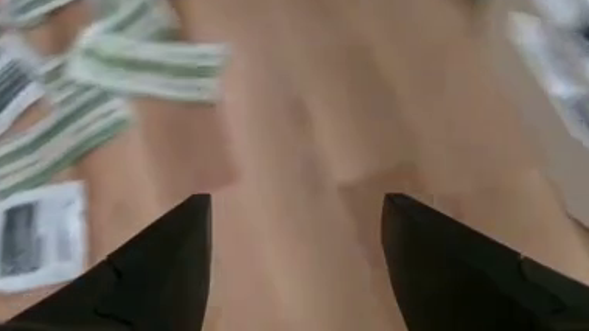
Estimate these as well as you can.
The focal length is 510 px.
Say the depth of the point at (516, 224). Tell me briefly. The camera sees the point at (516, 224) at a depth of 0.236 m.
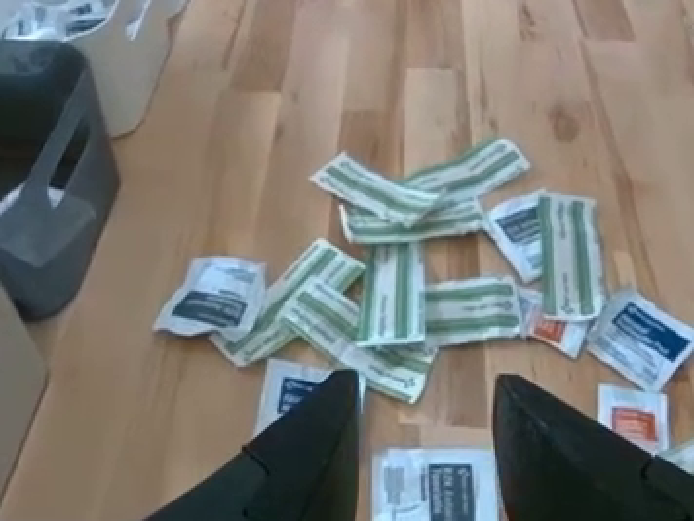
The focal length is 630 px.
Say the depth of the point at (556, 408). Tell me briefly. The camera sees the point at (556, 408) at a depth of 0.088 m.
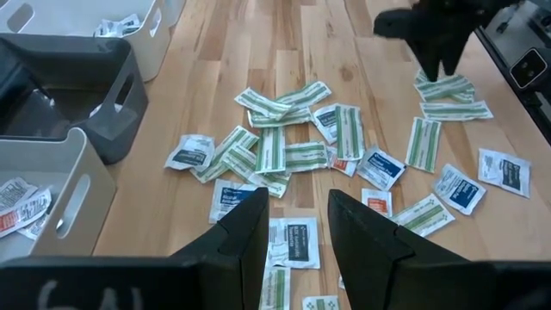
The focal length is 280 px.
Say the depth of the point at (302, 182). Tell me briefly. The camera sees the point at (302, 182) at a depth of 0.322 m.
